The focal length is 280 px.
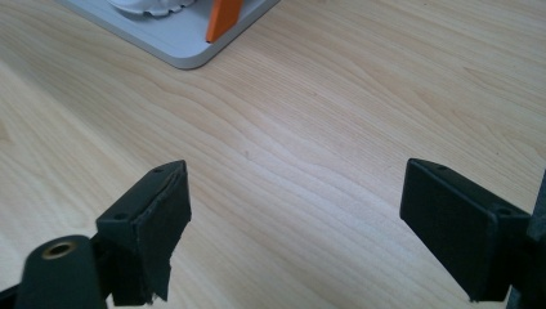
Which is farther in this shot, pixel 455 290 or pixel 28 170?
pixel 28 170

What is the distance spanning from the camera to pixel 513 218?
0.208 feet

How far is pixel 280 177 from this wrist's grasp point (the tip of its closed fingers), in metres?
0.087

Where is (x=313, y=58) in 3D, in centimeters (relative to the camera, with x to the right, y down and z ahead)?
(3.8, -8.8, 25.8)

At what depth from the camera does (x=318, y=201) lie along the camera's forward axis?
19.0 cm

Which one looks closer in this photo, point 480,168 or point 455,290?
point 455,290

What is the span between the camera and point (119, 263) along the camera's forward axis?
0.212 ft

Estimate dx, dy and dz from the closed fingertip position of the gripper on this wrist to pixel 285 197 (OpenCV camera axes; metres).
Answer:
(0.000, 0.023, 0.079)

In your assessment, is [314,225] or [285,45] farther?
[285,45]

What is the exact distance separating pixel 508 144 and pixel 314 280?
18.2 cm

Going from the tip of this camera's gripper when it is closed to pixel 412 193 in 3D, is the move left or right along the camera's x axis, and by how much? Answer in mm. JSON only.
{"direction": "right", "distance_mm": 38}

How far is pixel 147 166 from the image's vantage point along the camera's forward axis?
203mm

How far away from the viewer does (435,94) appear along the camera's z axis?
9.37 inches

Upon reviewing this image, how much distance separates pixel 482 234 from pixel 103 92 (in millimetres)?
268

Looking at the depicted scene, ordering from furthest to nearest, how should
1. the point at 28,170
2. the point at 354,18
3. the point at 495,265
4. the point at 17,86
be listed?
the point at 354,18, the point at 17,86, the point at 28,170, the point at 495,265

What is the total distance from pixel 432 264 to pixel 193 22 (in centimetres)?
27.7

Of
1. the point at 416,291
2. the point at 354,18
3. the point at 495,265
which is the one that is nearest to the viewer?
the point at 495,265

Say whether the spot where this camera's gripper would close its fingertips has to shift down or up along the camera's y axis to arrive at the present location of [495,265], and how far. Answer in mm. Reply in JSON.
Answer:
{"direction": "down", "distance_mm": 20}

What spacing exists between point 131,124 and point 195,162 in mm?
64

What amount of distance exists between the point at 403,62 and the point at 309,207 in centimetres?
16.9

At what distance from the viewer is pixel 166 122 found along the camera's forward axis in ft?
0.728

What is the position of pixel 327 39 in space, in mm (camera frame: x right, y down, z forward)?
(54, -112, 271)

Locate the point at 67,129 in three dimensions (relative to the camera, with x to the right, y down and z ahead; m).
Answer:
(-0.161, -0.020, 0.218)

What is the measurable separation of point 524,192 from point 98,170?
30.3 centimetres

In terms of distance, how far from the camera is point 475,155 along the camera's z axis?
0.209m

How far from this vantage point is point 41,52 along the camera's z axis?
26.1cm

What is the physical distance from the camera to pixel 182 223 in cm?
9.0
